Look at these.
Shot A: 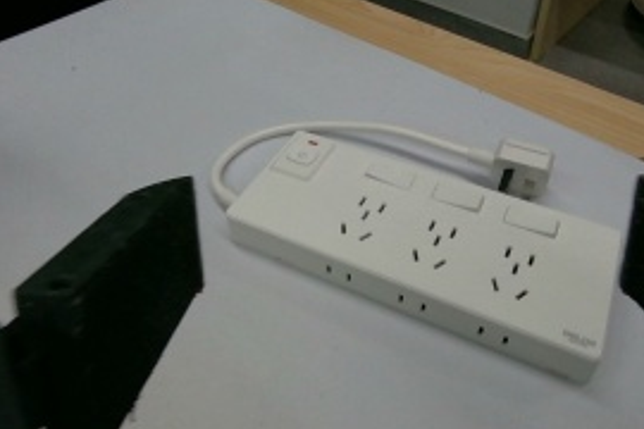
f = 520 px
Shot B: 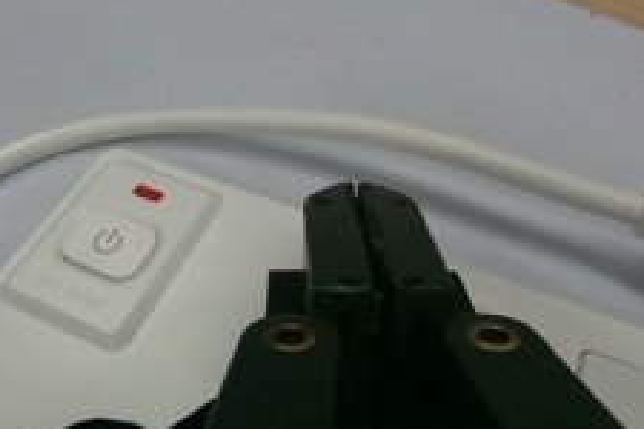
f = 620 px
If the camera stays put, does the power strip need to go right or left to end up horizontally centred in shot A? left
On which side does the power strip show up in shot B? left
